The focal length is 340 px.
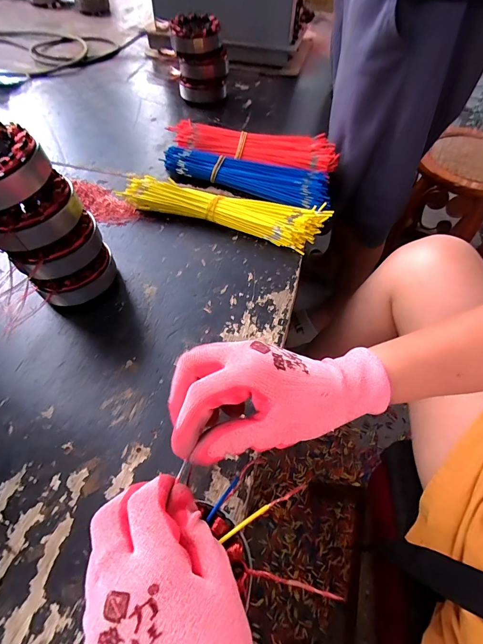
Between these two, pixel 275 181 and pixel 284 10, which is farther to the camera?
pixel 284 10

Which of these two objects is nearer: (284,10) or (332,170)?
(332,170)

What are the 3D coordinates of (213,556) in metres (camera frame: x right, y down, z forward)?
(-0.016, 0.135, 0.192)

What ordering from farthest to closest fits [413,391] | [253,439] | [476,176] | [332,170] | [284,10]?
[476,176], [284,10], [332,170], [413,391], [253,439]

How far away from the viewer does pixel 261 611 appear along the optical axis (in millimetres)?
659

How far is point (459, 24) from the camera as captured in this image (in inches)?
15.56

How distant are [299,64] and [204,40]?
0.919 feet

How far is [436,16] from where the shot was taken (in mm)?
381

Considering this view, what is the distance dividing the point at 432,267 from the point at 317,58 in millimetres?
650

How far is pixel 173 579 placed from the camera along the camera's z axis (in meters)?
0.17

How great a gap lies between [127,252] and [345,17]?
1.465ft

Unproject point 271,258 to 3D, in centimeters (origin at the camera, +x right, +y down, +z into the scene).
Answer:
(3.8, -7.9, 42.3)

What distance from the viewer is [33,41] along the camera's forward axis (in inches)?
31.65

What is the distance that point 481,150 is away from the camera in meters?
0.91

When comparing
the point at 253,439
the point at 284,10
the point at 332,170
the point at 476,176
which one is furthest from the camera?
the point at 476,176

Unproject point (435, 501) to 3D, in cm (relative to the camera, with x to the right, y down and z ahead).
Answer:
(22.7, 20.9, 38.5)

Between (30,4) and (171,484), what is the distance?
52.51 inches

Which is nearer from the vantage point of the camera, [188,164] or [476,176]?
[188,164]

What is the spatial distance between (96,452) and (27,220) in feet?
0.67

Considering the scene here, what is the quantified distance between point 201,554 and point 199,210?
1.236ft

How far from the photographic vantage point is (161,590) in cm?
16.1

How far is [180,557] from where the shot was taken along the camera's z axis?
0.18m

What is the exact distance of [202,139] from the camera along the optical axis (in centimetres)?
52.6
